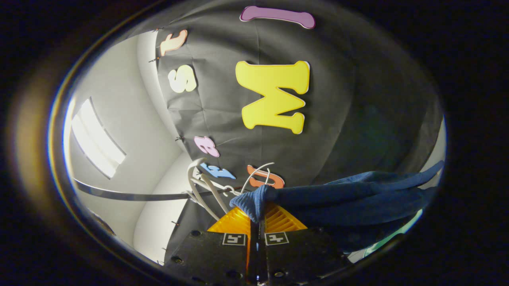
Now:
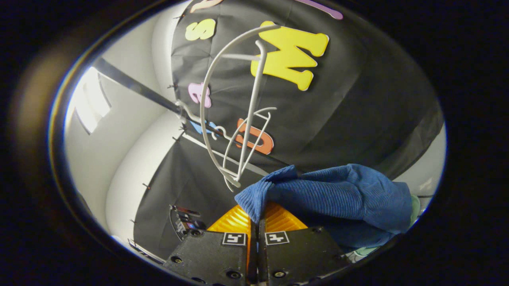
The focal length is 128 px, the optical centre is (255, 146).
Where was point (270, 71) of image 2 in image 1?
[262, 121]
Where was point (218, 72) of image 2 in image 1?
[216, 126]
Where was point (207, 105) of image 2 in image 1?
[216, 155]
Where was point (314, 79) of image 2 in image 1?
[306, 119]
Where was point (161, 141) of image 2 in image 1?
[181, 184]
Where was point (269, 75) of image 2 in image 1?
[262, 125]
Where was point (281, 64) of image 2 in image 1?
[270, 112]
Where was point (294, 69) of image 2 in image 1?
[284, 115]
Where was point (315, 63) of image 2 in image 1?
[302, 103]
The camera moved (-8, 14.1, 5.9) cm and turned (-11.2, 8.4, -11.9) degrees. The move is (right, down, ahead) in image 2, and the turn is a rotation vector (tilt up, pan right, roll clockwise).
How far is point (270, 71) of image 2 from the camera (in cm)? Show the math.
Match in image 1: (262, 121)
Lens distortion: too large to triangulate
Depth by eye ≈ 47.7 cm
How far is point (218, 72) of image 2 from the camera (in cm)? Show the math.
Match in image 1: (216, 126)
Lens distortion: too large to triangulate
Depth by eye ≈ 58.0 cm
